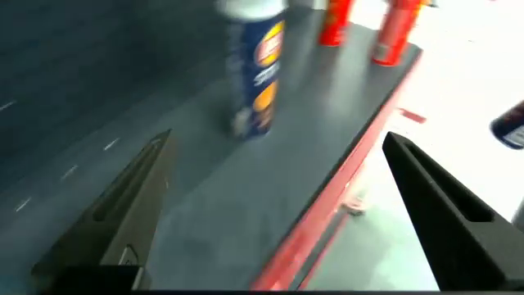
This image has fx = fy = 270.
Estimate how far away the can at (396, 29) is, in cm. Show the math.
Real span ≈ 5.2 cm
Endpoints: (382, 23), (407, 34)
Span in pixels = √((407 - 382)² + (34 - 23)²) = 27 px
Depth = focal length · real span / span in pixels = 270 · 5.2 / 27 = 52.0 cm
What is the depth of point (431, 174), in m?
0.102
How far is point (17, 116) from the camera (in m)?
0.298
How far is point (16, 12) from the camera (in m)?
0.256
